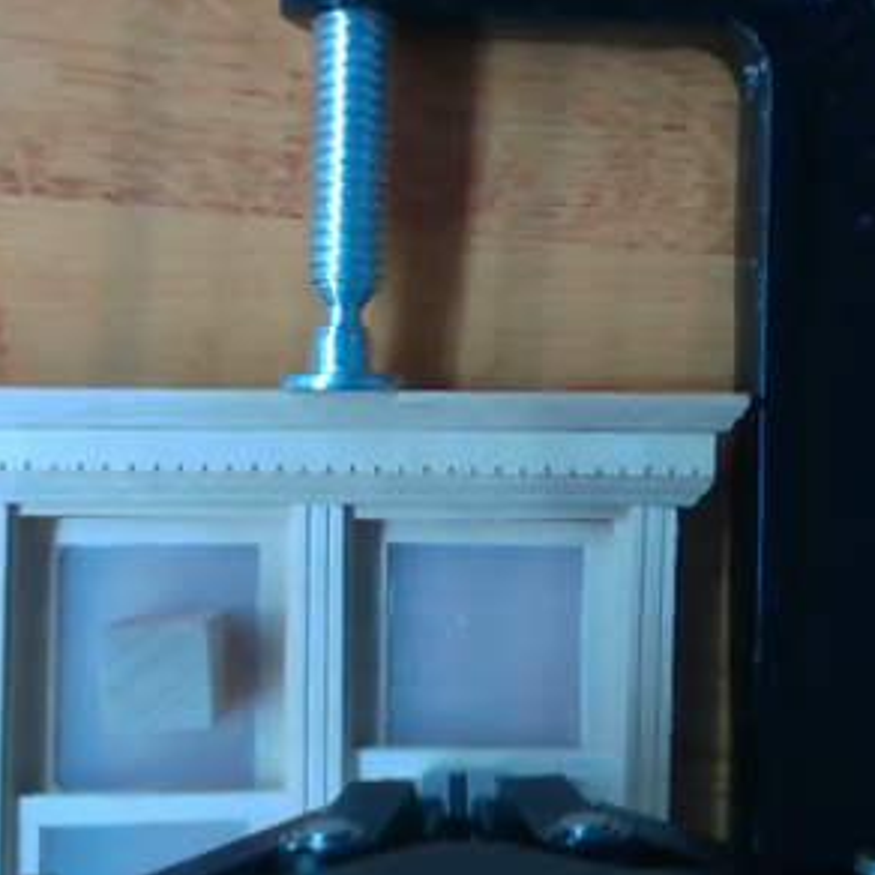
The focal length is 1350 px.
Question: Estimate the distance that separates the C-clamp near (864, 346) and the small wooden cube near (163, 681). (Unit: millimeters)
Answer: I'd say 148 mm.

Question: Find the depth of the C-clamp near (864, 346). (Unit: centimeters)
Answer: I'd estimate 26.4 cm.

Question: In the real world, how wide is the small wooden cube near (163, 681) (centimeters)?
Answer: roughly 2.0 cm

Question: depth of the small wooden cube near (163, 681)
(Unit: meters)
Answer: The depth is 0.251 m.

